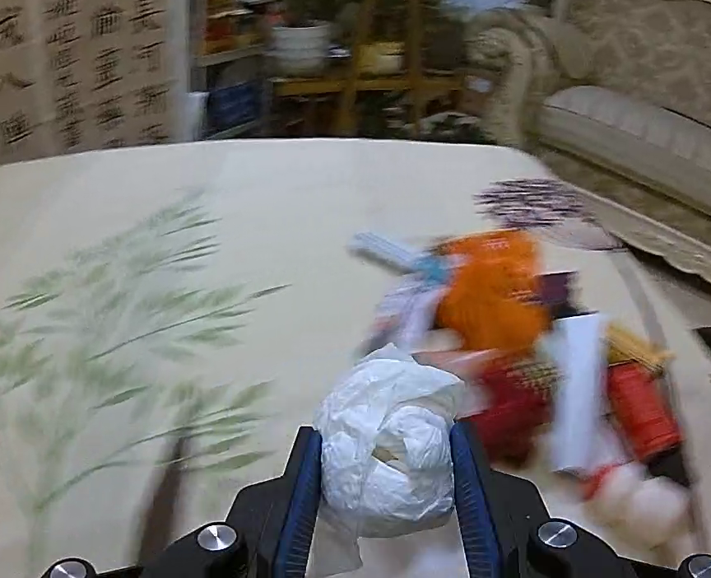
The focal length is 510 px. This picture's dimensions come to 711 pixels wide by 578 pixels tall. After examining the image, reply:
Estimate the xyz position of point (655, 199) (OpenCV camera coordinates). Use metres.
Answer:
(0.961, -0.302, 1.407)

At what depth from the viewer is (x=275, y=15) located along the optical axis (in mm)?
1254

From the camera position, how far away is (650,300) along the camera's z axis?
0.308m

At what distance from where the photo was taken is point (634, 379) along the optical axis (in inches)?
8.47

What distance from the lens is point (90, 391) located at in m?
0.219

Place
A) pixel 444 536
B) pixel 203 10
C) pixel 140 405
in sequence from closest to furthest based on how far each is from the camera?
pixel 444 536, pixel 140 405, pixel 203 10

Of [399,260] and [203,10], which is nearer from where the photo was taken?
[399,260]

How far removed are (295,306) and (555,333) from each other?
5.58 inches

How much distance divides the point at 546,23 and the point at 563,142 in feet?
1.560

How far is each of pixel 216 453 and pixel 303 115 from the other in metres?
1.429

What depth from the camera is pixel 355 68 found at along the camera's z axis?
122.1 cm

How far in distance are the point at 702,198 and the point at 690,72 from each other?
761 mm

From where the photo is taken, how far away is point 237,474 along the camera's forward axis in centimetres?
19.3

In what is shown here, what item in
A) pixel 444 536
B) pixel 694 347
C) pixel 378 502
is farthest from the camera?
pixel 694 347

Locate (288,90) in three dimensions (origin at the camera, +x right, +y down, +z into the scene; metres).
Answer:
(-0.175, -0.506, 1.215)

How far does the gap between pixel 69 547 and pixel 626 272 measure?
14.84 inches

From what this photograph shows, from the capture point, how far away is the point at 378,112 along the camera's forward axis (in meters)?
1.427

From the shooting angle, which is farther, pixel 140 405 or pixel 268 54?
pixel 268 54

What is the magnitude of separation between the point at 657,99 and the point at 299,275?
2.052 metres

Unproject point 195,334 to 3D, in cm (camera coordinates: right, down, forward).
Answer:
(-8.5, 2.3, 25.7)

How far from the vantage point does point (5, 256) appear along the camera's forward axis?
30.7 cm

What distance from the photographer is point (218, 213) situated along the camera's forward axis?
1.194 ft

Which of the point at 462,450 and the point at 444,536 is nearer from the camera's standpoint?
the point at 462,450
